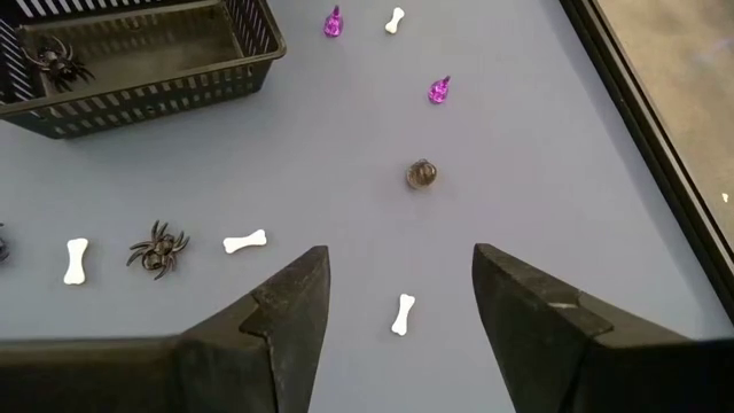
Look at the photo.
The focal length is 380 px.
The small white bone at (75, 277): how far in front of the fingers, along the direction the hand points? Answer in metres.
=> 0.079 metres
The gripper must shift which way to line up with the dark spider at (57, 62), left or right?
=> left
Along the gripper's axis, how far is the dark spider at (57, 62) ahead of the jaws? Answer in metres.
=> 0.155 metres
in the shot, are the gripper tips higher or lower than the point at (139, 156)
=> lower
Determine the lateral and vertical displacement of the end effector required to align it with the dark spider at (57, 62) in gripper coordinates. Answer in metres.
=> left 0.204 metres and up 0.059 metres
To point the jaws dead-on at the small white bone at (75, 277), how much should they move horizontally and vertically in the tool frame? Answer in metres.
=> left 0.167 metres and down 0.051 metres
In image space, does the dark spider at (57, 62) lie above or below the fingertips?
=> above
